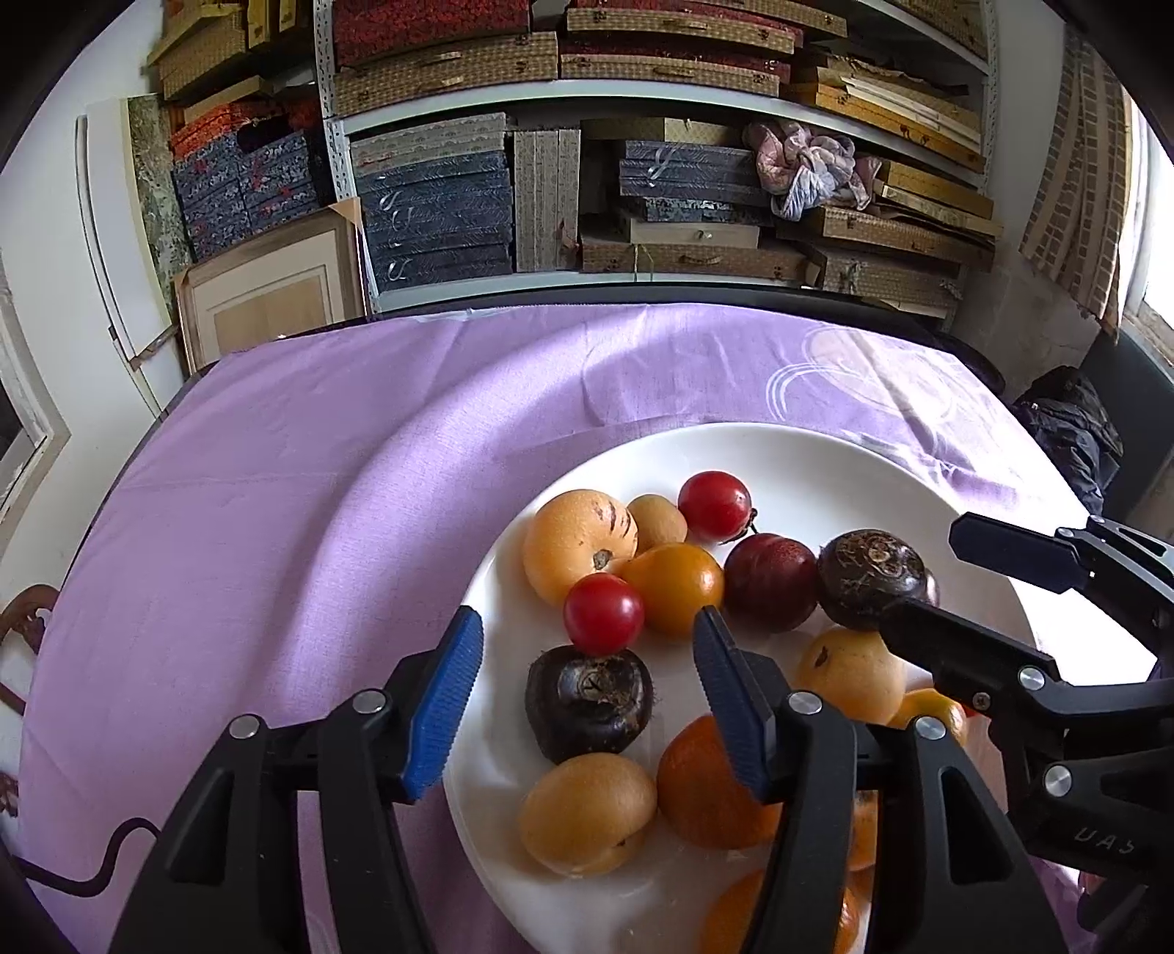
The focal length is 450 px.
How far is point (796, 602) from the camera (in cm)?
14.8
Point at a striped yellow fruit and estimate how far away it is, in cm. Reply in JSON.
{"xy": [580, 544], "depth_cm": 15.9}
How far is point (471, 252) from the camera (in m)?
1.015
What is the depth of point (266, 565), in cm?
21.0
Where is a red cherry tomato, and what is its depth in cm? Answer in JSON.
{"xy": [604, 613], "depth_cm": 13.9}
